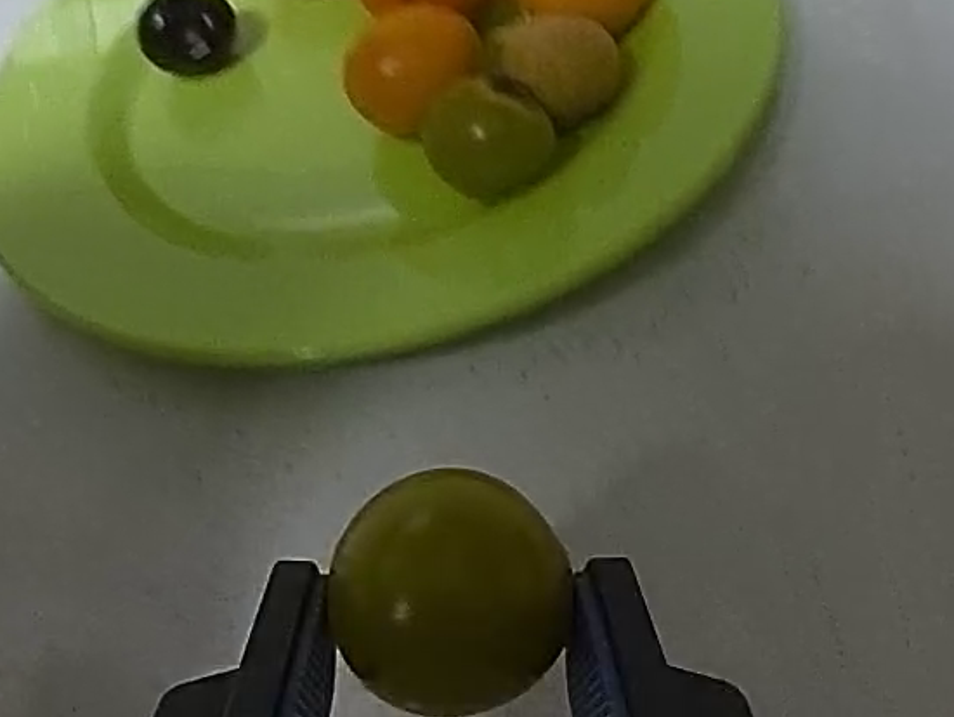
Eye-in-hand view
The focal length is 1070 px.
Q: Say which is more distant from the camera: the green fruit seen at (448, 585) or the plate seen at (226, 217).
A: The plate is the more distant one.
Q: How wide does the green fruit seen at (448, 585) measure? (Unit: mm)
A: My estimate is 27 millimetres.
